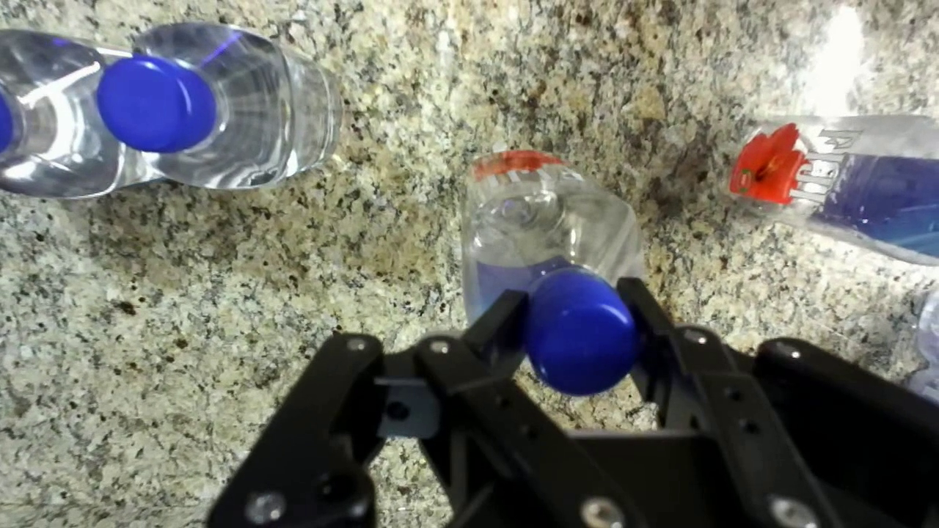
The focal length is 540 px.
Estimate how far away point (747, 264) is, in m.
0.387
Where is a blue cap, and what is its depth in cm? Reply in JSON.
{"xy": [155, 94], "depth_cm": 16.6}
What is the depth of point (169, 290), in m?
0.363
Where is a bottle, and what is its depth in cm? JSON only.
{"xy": [552, 239], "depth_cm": 19.0}
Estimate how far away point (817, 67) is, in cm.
35.5
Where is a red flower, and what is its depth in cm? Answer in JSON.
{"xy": [771, 160], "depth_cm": 31.3}
